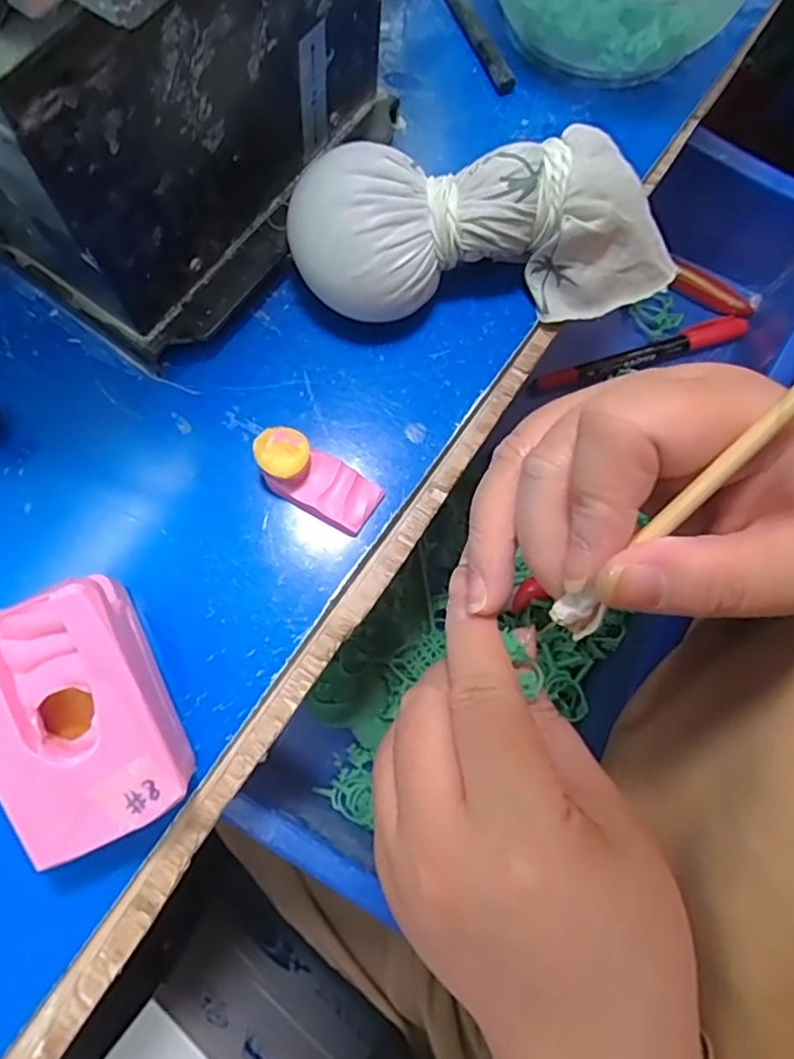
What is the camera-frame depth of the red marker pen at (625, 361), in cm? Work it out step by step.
Edges: (533, 393), (748, 321)
True size across the line of sight ≈ 14.2 cm
Size in the image = √((748 − 533)² + (393 − 321)²) = 227 px
Focal length ≈ 620 px
Distance from the camera = focal length × true size ÷ size in the image = 620 × 14.2 ÷ 227 = 38.8 cm
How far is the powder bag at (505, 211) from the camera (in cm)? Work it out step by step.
Edges: (289, 246), (653, 216)
True size across the line of sight ≈ 13.7 cm
Size in the image = √((653 − 289)² + (246 − 216)²) = 365 px
Distance from the camera = focal length × true size ÷ size in the image = 620 × 13.7 ÷ 365 = 23.3 cm
